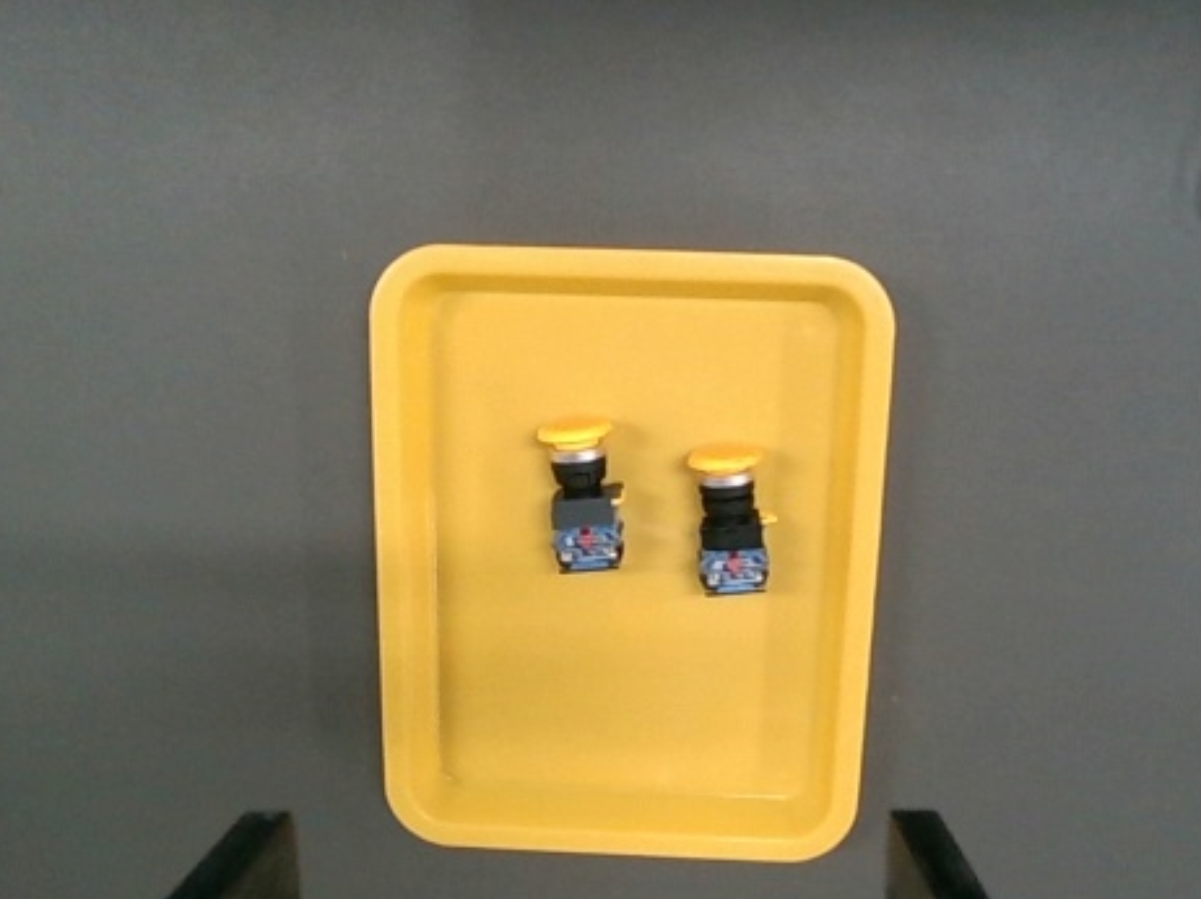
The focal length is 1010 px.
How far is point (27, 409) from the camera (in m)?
0.563
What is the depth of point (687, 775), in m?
0.587
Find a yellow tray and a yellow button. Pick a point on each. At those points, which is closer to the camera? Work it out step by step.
Yellow tray: at (606, 710), depth: about 58.2 cm
Yellow button: at (575, 435), depth: about 51.4 cm
Comparison: 51.4 < 58.2
Closer: yellow button
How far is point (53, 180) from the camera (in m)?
0.536
